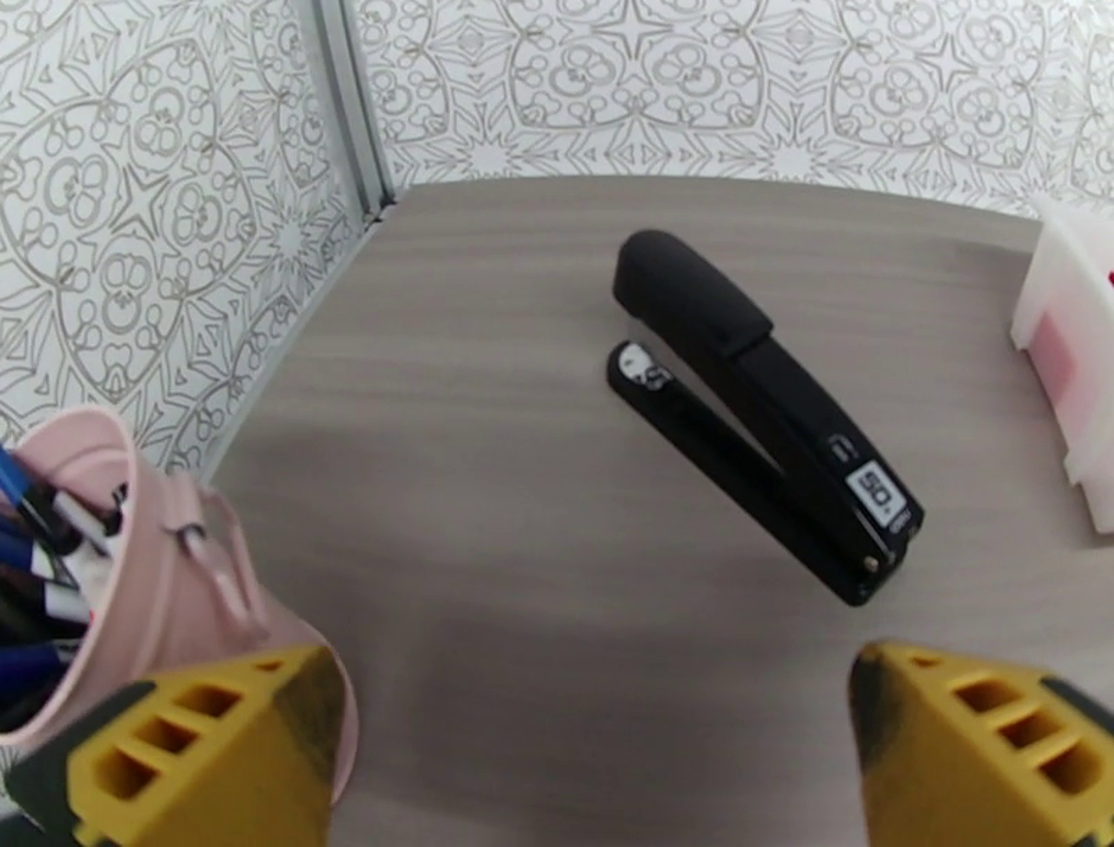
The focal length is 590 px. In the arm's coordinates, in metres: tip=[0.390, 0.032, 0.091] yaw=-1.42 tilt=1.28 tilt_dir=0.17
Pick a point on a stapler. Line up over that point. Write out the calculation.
Stapler: pixel (758, 404)
Spot straight below the gripper: (610, 766)
Offset right in the image ≈ 0.051 m
Offset up in the image ≈ 0.097 m
Image right, in the arm's axes = (cos(yaw), sin(yaw)) = (cos(-1.42), sin(-1.42)) = (0.150, -0.989)
Image up, in the arm's axes = (-sin(yaw), cos(yaw)) = (0.989, 0.150)
Move = offset right · image right + offset up · image up = 0.051 · (0.150, -0.989) + 0.097 · (0.989, 0.150) = (0.104, -0.036) m
New position = tip + move = (0.390, 0.032) + (0.104, -0.036) = (0.494, -0.004) m
Distance to move = √(0.104² + (-0.036)²) = 0.110 m
Lined up before the move (within 0.02 m)? 0.110 ≥ 0.02, so no
